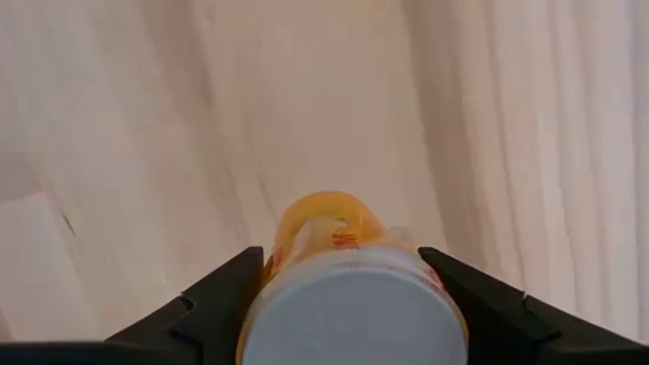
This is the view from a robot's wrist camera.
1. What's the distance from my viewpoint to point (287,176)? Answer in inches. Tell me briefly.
From the lens, point (287,176) is about 8.4 in away.
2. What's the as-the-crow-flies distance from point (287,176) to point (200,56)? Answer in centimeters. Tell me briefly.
Measured point to point, point (287,176) and point (200,56) are 7.6 cm apart.
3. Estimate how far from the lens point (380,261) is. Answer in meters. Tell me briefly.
Along the camera's viewing axis, point (380,261) is 0.068 m out.
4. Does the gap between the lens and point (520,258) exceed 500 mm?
No.
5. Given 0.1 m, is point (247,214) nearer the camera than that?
No.
